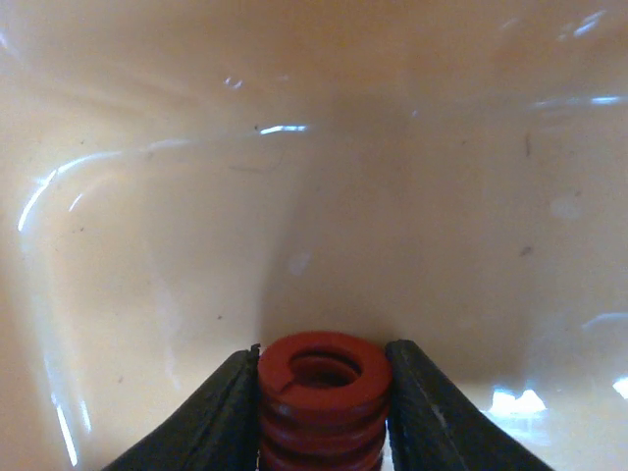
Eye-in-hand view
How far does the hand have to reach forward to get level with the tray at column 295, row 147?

1.8 cm.

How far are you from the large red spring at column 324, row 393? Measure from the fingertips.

1.7 cm.

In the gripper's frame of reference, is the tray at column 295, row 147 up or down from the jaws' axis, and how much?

Up: 5.0 cm.

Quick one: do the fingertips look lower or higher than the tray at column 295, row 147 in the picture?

Lower.

